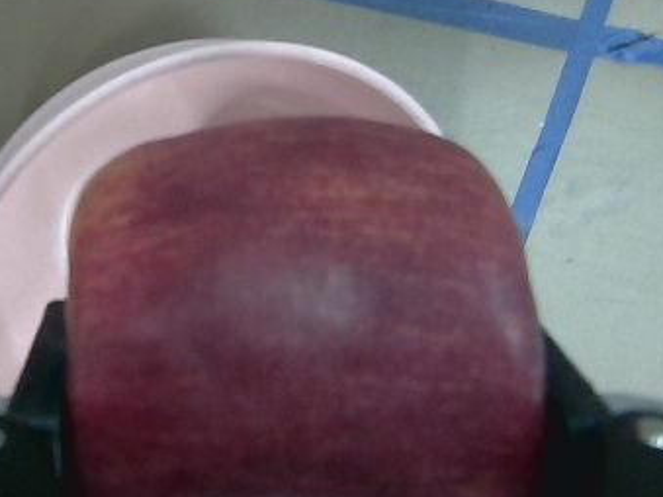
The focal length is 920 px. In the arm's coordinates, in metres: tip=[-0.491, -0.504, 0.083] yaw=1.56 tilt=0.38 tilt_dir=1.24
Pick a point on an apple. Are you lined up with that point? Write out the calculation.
Apple: pixel (306, 339)
Spot straight below the gripper: (285, 347)
Error right in the image ≈ -0.011 m, after correcting for the viewing angle (in raw pixels, the point is right of the landing spot)
Error up in the image ≈ 0.023 m
Image right, in the arm's axes = (cos(yaw), sin(yaw)) = (cos(1.56), sin(1.56)) = (0.011, 1.000)
Image up, in the arm's axes = (-sin(yaw), cos(yaw)) = (-1.000, 0.011)
Move = error right · image right + error up · image up = -0.011 · (0.011, 1.000) + 0.023 · (-1.000, 0.011) = (-0.023, -0.011) m
Goal = tip + move = (-0.491, -0.504) + (-0.023, -0.011) = (-0.514, -0.515) m
Length of the move = √((-0.023)² + (-0.011)²) = 0.025 m
Lined up (within 0.02 m)? 0.025 ≥ 0.02, so no
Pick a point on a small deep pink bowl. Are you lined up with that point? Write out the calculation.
Small deep pink bowl: pixel (178, 89)
Spot straight below the gripper: (285, 347)
Error right in the image ≈ -0.002 m
Error up in the image ≈ 0.034 m
Image right, in the arm's axes = (cos(yaw), sin(yaw)) = (cos(1.56), sin(1.56)) = (0.011, 1.000)
Image up, in the arm's axes = (-sin(yaw), cos(yaw)) = (-1.000, 0.011)
Move = error right · image right + error up · image up = -0.002 · (0.011, 1.000) + 0.034 · (-1.000, 0.011) = (-0.034, -0.002) m
Goal = tip + move = (-0.491, -0.504) + (-0.034, -0.002) = (-0.525, -0.506) m
Length of the move = √((-0.034)² + (-0.002)²) = 0.034 m
Lined up (within 0.02 m)? 0.034 ≥ 0.02, so no
